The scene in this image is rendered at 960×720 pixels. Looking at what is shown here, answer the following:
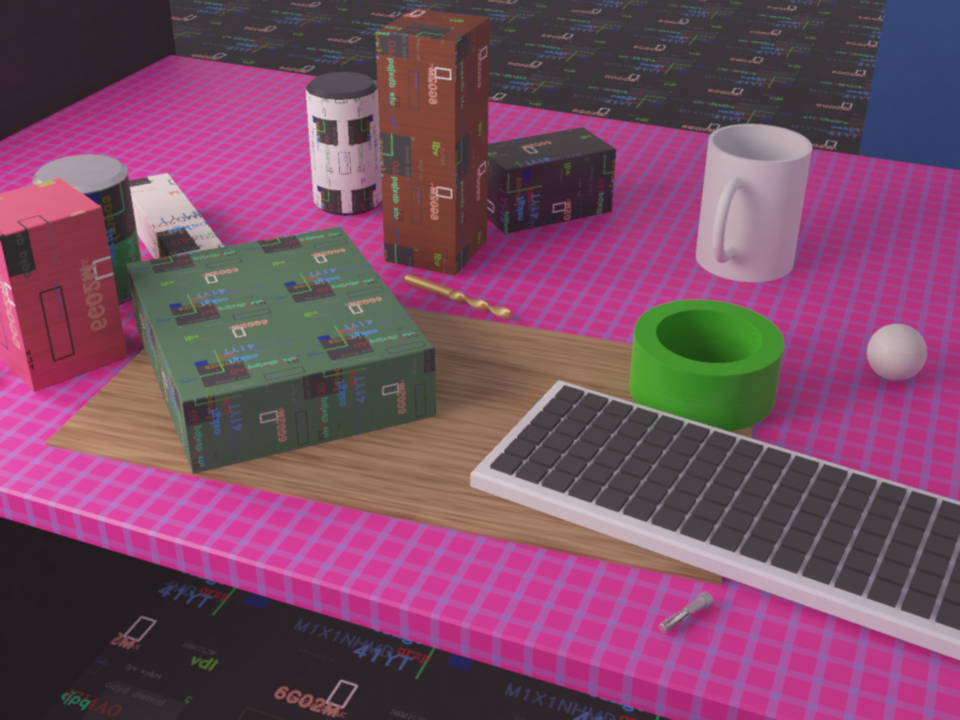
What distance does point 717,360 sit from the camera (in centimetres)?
93.1

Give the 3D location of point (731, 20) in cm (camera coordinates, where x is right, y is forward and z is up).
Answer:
(89.5, 432.4, 120.8)

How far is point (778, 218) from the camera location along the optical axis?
102.7 cm

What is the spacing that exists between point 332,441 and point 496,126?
62.2 cm

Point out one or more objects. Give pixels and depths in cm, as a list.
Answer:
- can (344,143): 112.2 cm
- box (433,138): 100.2 cm

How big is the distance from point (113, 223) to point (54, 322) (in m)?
0.121

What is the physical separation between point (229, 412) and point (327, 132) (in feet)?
1.316

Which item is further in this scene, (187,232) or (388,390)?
(187,232)

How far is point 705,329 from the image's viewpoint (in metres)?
0.921

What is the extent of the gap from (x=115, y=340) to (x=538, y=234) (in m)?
0.404

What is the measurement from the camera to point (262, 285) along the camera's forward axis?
3.011 ft

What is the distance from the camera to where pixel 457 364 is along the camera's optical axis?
93.4cm

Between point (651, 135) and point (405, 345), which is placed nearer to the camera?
point (405, 345)

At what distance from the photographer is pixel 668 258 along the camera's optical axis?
43.07 inches

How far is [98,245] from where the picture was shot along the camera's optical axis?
0.887m

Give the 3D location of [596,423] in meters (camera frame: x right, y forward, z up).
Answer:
(0.080, 0.838, -0.044)

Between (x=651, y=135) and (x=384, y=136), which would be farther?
(x=651, y=135)

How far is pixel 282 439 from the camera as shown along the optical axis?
2.720 feet
